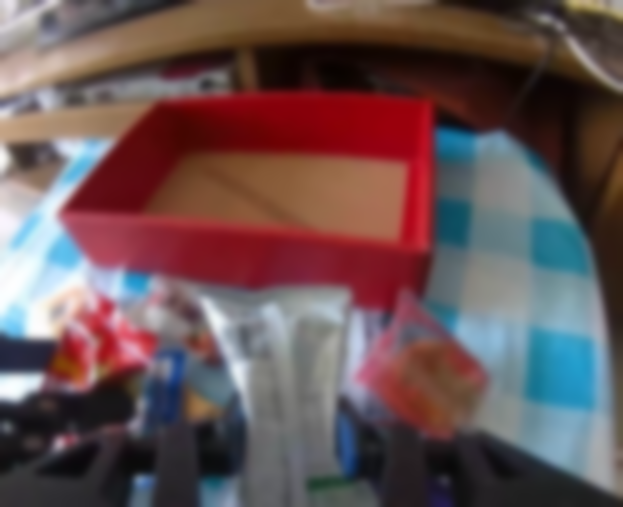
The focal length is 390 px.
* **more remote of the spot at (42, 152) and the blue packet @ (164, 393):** spot at (42, 152)
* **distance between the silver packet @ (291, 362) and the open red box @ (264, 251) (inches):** 5.0
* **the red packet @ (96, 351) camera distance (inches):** 6.0
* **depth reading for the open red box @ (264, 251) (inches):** 9.7
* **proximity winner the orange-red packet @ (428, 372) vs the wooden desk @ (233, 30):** orange-red packet
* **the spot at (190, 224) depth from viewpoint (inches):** 9.6
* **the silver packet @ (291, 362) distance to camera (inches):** 5.0
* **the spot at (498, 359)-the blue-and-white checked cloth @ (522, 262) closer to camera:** spot at (498, 359)
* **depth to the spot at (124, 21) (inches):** 19.8
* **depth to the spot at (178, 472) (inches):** 2.5
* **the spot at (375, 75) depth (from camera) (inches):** 16.6
